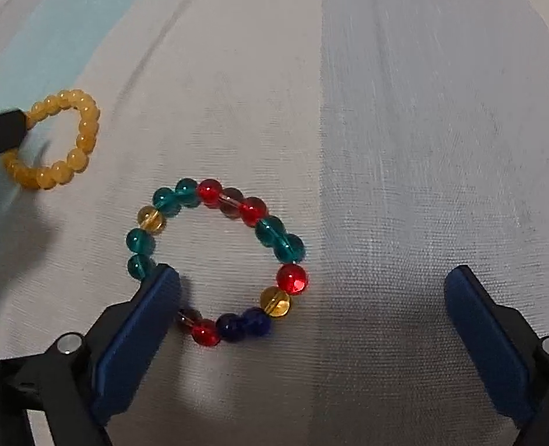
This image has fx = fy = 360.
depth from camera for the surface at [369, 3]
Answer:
about 6.9 in
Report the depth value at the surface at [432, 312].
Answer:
about 4.2 in
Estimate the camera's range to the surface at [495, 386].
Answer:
about 2.7 in
